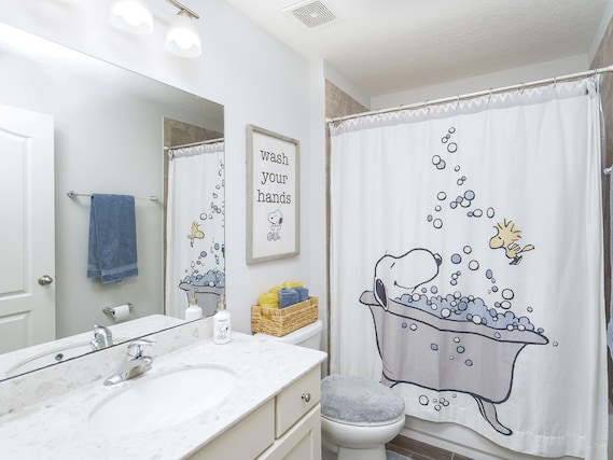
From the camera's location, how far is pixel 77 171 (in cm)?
110

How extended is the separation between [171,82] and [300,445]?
1481 millimetres

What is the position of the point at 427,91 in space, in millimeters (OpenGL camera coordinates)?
(971, 1116, -2609)

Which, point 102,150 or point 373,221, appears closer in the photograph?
point 102,150

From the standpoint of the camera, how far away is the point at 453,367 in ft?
6.00

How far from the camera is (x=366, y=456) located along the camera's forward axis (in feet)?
5.20

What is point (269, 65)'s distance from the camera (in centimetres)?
188

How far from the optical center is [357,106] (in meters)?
2.56

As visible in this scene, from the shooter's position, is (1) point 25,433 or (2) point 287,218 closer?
(1) point 25,433

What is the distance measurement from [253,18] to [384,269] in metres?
1.59

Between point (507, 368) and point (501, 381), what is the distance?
0.27 ft

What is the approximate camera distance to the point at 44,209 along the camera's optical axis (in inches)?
40.3

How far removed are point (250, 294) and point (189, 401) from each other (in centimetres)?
68

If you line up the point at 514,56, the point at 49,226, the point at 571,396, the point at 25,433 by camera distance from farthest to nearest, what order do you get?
the point at 514,56
the point at 571,396
the point at 49,226
the point at 25,433

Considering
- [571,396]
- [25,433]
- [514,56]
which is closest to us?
[25,433]

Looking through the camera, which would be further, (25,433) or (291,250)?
(291,250)

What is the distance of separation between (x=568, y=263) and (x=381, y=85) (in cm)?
180

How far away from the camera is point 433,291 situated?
1868mm

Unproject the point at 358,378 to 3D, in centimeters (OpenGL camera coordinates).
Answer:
(29, -82, -180)

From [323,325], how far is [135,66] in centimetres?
179

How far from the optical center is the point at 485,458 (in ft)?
5.86

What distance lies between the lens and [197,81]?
1472 mm

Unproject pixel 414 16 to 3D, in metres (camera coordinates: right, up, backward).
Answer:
(0.57, 1.12, -1.71)
